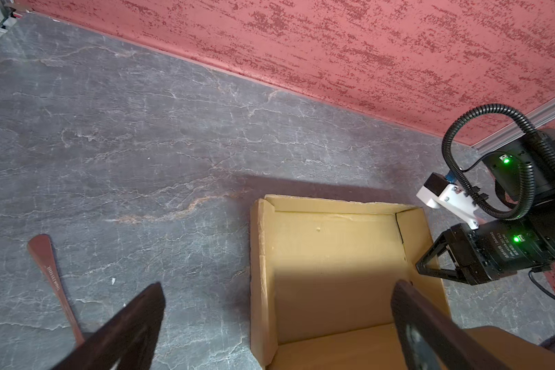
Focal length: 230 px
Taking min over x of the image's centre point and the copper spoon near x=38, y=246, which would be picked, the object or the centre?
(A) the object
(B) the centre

(A)

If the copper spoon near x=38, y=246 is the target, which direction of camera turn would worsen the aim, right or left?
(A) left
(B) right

(B)

